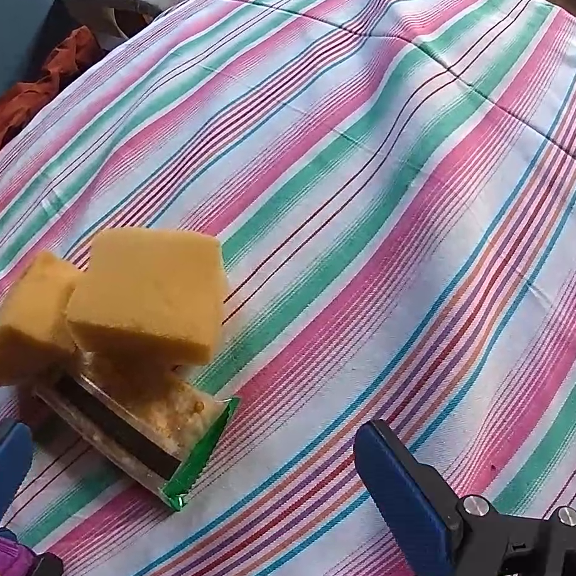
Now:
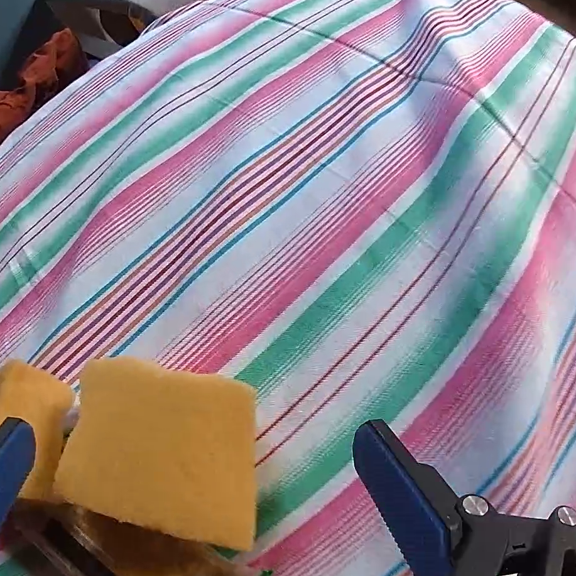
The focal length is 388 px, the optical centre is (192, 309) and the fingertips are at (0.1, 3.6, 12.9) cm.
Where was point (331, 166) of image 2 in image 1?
[291, 104]
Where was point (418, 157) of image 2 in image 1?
[363, 91]
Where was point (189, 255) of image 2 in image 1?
[180, 176]
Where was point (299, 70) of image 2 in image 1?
[271, 39]
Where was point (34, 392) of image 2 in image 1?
[53, 278]
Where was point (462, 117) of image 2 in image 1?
[399, 56]
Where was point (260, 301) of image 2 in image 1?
[232, 199]
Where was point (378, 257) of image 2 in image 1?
[325, 161]
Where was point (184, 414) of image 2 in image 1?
[162, 258]
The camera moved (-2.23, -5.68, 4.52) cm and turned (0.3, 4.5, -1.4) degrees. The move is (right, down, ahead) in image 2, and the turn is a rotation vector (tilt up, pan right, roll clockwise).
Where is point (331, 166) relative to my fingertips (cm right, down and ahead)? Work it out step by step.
Match in image 1: (291, 104)
Lens distortion: noticeable, but triangulation still works here
Without the rotation = (291, 104) rotated by (-0.3, -4.5, 1.4) degrees = (264, 112)
Parallax in x = 264 − 331 = -67 px
Pixels from centre = 264 − 192 = 72 px
Depth = (focal length × move right − pixels from centre × move ahead) / parallax = (388 × (-2.23) − 72 × 4.52) / (-67) = (-865.24 − 325.44) / (-67) = -1190.68 / (-67) = 17.8 cm
Right of the camera ≈ 7.1 cm
Down from the camera ≈ -7.2 cm
Offset = (right, down, depth) − fingertips = (7.1, -7.2, 17.8) − (0.1, 3.6, 12.9) = (7.0, -10.8, 4.9) cm
If I closed now, would that point be between the fingertips? no
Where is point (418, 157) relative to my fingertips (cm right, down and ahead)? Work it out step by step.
Match in image 1: (363, 91)
Lens distortion: noticeable, but triangulation still works here
Without the rotation = (363, 91) rotated by (-0.3, -4.5, 1.4) degrees = (332, 104)
Parallax in x = 332 − 418 = -86 px
Pixels from centre = 332 − 192 = 140 px
Depth = (focal length × move right − pixels from centre × move ahead) / parallax = (388 × (-2.23) − 140 × 4.52) / (-86) = (-865.24 − 632.8) / (-86) = -1498.04 / (-86) = 17.4 cm
Right of the camera ≈ 12.4 cm
Down from the camera ≈ -8.3 cm
Offset = (right, down, depth) − fingertips = (12.4, -8.3, 17.4) − (0.1, 3.6, 12.9) = (12.3, -11.9, 4.5) cm
If I closed now, would that point be between the fingertips? no
